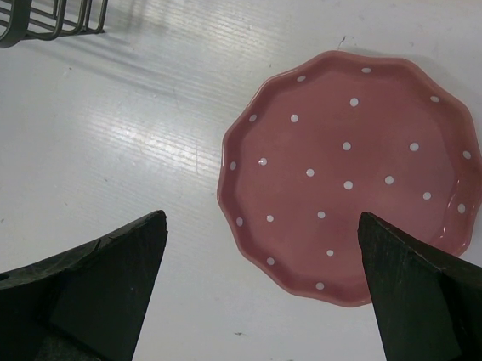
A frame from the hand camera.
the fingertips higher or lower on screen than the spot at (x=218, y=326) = Higher.
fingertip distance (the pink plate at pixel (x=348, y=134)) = 133 millimeters.
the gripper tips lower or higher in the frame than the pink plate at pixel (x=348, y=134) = Lower.
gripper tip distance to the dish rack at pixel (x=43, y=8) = 279 millimeters.
